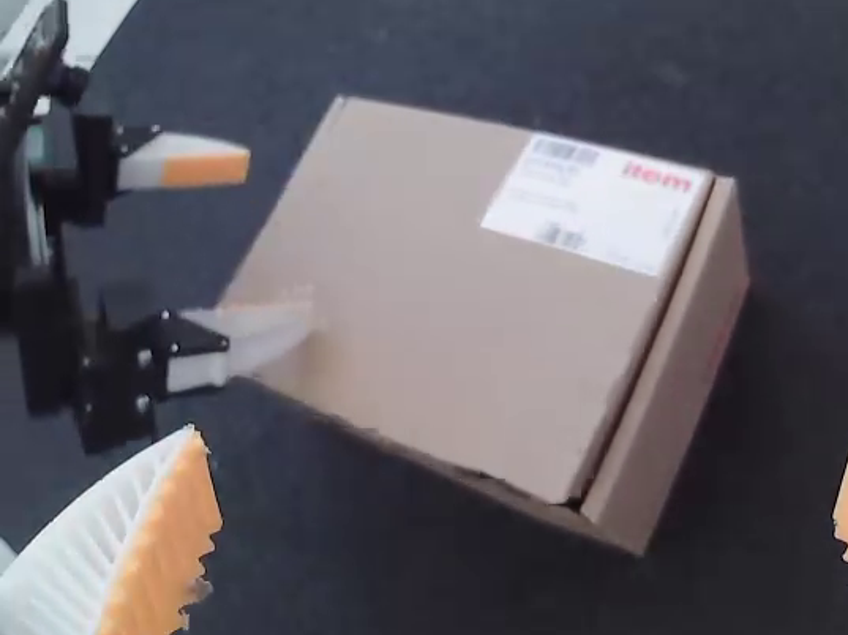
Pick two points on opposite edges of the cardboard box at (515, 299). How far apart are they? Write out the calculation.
Physical size ≈ 19.0 cm
Edges: (278, 202), (712, 380)
Apparent size = √((712 - 278)² + (380 - 202)²) = 469 px
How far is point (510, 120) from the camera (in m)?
0.443
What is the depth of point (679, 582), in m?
0.327
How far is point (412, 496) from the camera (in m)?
0.376
